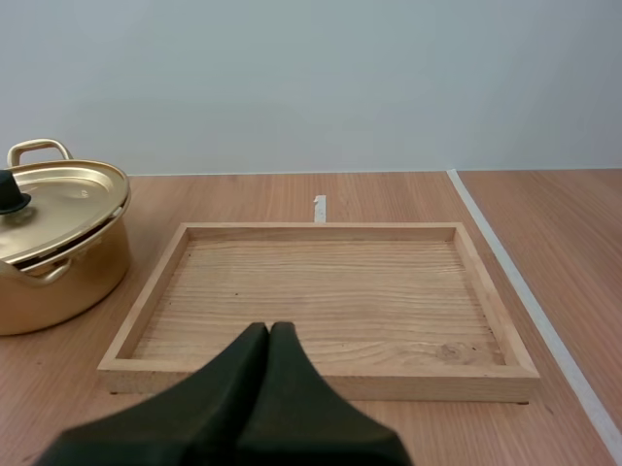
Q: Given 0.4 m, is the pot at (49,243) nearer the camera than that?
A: Yep
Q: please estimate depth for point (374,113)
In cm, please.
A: 43.6 cm
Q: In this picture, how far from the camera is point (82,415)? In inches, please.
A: 8.9 in
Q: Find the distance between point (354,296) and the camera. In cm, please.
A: 29.0 cm
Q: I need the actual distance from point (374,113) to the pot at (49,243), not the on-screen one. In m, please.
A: 0.344 m
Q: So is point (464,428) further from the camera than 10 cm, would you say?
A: Yep
